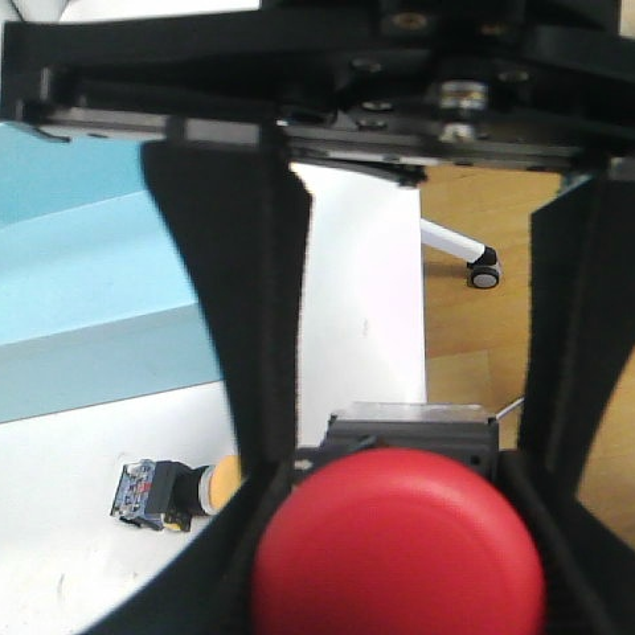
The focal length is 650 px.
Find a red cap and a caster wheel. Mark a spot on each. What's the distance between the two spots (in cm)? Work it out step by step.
Red cap: at (398, 557), depth ≈ 7.8 cm
Caster wheel: at (484, 277), depth ≈ 143.8 cm
Gap across the image ≈ 17.5 cm
Depth gap = 143.8 − 7.8 = 136.0 cm
Total distance = √(gap across the image² + depth gap²) = √(17.5² + 136.0²) = 137.1 cm
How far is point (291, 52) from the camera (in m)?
0.096
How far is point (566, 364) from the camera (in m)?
0.118
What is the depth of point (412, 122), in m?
0.116
